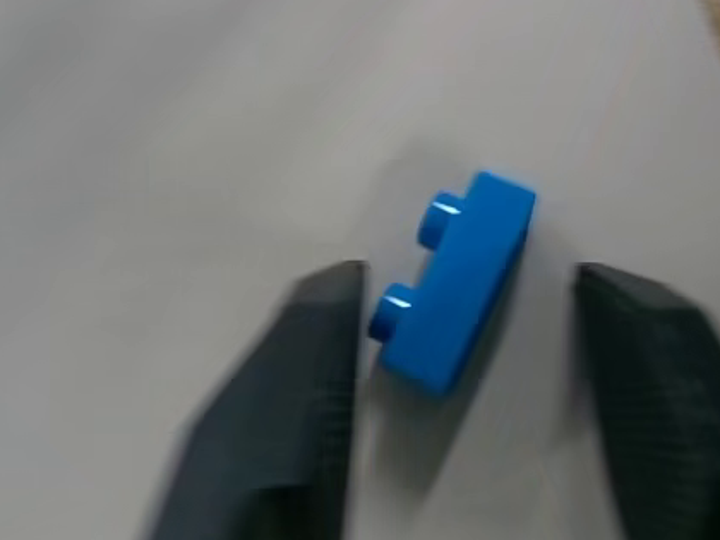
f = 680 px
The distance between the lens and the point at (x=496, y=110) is 111 mm.
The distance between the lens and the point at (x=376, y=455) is 101 mm.
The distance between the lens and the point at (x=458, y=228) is 103 mm.
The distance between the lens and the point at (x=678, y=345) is 78 mm.
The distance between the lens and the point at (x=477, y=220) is 103 mm.
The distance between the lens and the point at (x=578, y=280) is 95 mm.
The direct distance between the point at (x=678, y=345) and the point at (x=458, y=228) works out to 37 mm.
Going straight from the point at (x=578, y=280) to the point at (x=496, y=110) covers 34 mm.
